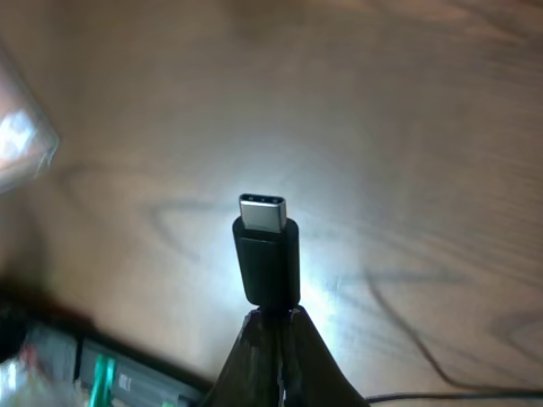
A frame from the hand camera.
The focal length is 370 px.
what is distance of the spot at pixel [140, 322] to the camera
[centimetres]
40.2 cm.
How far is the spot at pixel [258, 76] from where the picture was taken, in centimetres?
Roughly 30.5 cm from the viewpoint.
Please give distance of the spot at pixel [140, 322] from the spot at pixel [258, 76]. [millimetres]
That's roughly 289 mm.
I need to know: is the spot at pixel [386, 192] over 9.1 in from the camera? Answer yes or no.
Yes.
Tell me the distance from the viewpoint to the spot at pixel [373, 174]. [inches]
11.9 in or so.
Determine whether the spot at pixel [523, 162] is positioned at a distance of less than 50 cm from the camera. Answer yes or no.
Yes.
